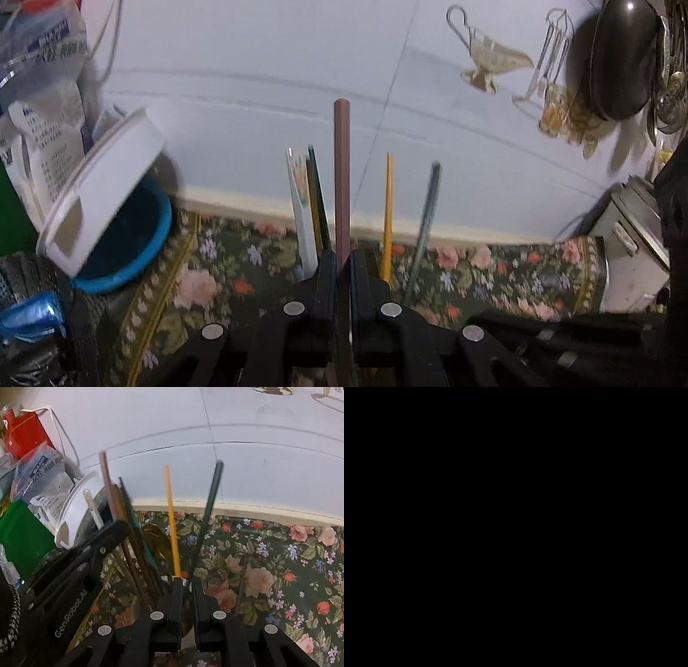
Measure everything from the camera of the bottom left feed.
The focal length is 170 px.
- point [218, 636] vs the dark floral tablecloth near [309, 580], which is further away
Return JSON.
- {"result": "dark floral tablecloth near [309, 580]"}
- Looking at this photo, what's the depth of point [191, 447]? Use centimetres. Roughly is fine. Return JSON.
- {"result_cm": 25}
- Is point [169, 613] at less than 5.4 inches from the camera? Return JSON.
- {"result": true}
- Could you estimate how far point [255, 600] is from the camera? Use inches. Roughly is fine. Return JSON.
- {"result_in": 8}
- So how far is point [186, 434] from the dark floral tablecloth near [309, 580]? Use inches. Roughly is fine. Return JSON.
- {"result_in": 13}
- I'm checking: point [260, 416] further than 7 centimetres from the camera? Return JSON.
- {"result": true}
